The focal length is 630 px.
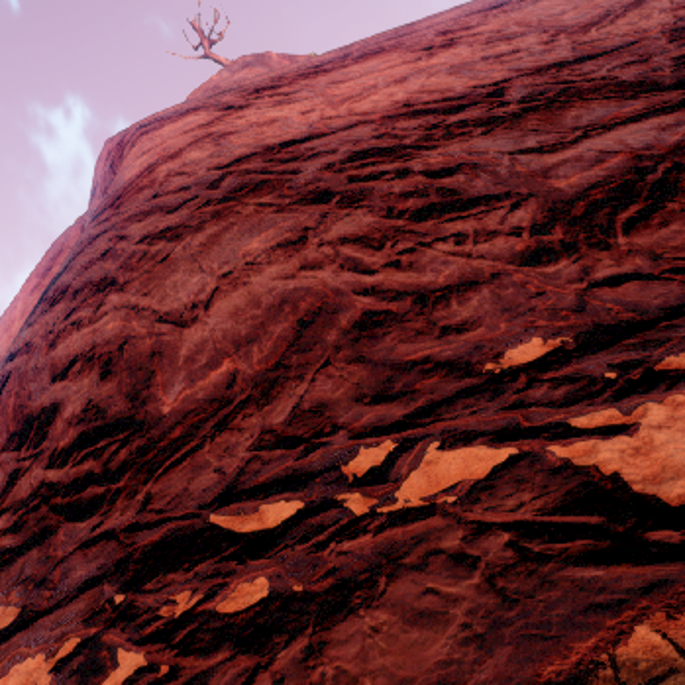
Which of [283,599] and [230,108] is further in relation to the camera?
[230,108]

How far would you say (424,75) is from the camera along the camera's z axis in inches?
316

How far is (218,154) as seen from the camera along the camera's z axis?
23.9 ft

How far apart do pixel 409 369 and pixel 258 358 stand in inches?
44.4

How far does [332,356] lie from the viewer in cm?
388

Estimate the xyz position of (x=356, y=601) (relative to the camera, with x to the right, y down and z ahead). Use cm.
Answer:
(2, 75, 194)

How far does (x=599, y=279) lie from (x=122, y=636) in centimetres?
286

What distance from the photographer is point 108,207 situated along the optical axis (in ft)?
24.3

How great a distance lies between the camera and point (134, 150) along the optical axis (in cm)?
910

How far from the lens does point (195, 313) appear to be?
4.64m

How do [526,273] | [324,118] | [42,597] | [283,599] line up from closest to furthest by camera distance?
[283,599], [42,597], [526,273], [324,118]

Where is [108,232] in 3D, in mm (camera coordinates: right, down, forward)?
(-2560, -1205, 6477)

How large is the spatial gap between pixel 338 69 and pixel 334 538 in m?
8.82

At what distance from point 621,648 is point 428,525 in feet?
2.49

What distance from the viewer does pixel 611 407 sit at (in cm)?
245

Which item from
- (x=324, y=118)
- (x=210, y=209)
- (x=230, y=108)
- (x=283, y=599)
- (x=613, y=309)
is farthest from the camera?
(x=230, y=108)

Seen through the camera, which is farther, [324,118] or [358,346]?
[324,118]

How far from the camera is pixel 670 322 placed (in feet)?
9.81

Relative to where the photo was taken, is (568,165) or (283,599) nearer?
(283,599)

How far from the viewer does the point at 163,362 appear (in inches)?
174

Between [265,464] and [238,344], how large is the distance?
4.36ft

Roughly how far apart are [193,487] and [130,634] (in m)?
1.02

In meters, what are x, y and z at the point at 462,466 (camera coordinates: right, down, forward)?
(0.42, 0.44, 2.48)
